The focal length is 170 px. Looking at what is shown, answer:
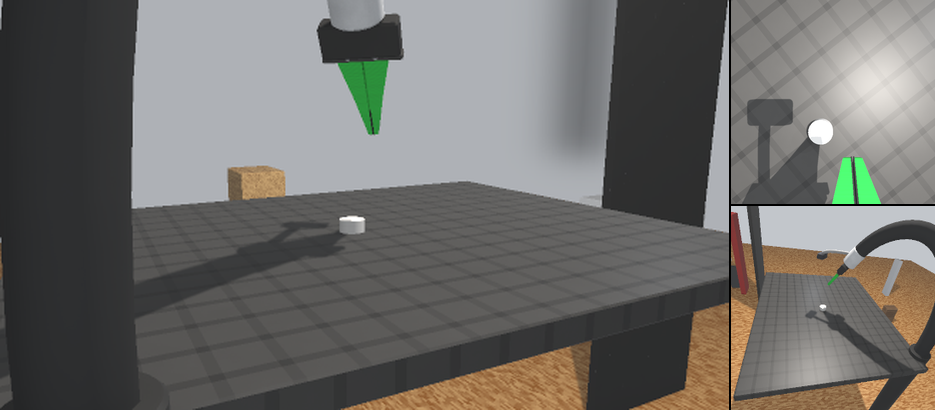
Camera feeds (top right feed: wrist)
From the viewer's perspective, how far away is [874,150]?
0.266 metres

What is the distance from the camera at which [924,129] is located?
0.872ft

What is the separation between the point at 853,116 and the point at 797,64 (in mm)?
116

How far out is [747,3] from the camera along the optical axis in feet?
0.852

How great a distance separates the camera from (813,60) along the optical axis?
10.33 inches

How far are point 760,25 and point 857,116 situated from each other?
0.200 meters

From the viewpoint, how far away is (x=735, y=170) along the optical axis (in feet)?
0.874

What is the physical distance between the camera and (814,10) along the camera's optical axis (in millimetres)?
260

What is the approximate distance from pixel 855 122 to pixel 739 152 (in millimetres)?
182

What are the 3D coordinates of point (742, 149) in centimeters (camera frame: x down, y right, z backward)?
(7.3, -13.7, -26.6)

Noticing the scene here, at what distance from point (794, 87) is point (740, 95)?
0.267ft

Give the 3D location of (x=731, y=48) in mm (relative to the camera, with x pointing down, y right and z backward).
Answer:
(-79, -151, -261)

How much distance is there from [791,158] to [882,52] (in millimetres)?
213

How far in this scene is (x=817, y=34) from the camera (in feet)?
0.857

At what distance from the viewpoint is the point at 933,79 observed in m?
0.264

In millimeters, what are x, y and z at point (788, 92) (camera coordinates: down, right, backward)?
(-14, -67, -263)

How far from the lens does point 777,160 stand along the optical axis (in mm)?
266
